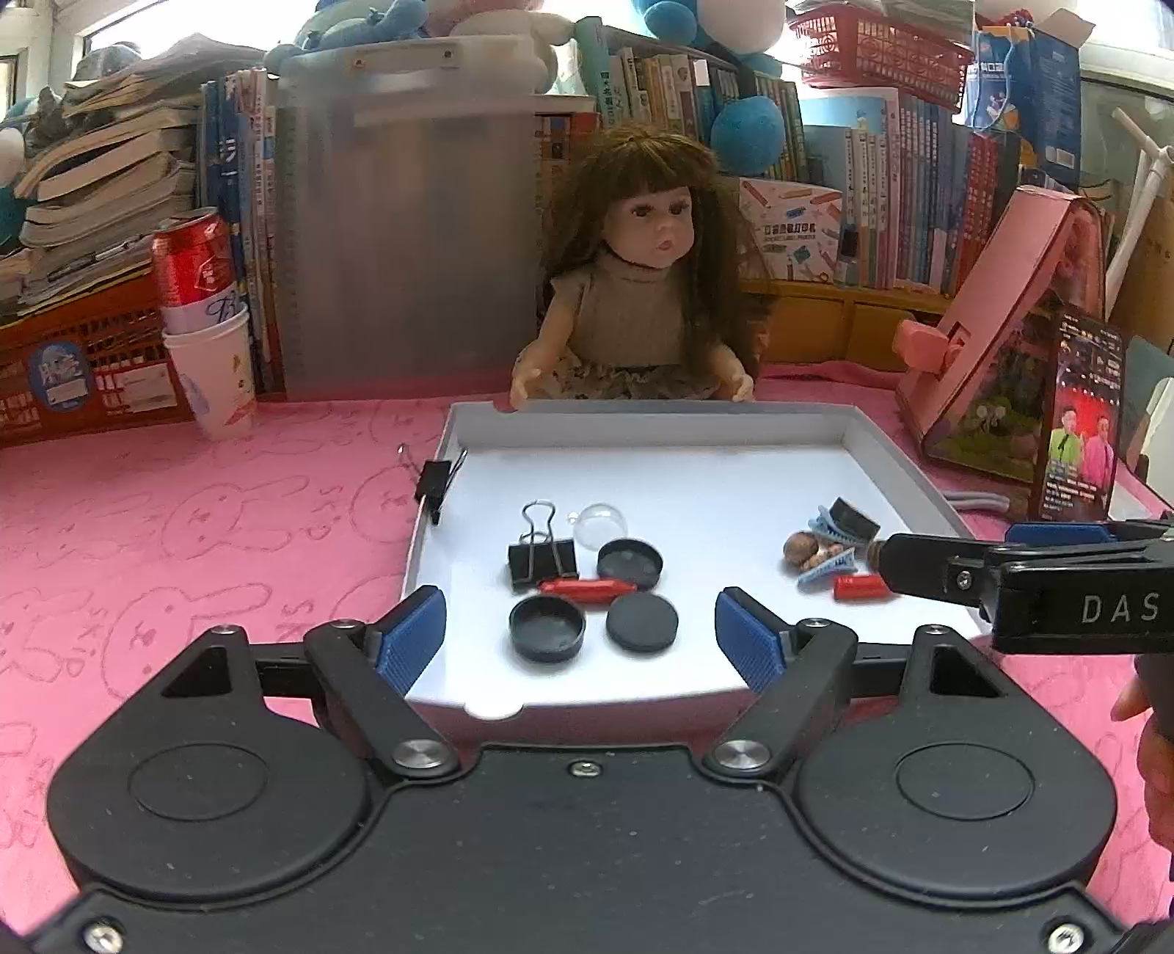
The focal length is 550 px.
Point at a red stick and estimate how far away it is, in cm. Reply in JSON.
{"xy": [588, 589], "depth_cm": 25.5}
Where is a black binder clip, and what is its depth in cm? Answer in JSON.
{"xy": [541, 558], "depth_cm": 26.8}
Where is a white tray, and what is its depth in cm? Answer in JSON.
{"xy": [866, 441], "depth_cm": 37.2}
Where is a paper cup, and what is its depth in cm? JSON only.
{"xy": [210, 346], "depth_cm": 33.8}
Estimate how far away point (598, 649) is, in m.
0.238
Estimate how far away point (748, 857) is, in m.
0.043
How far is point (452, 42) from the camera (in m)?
0.350
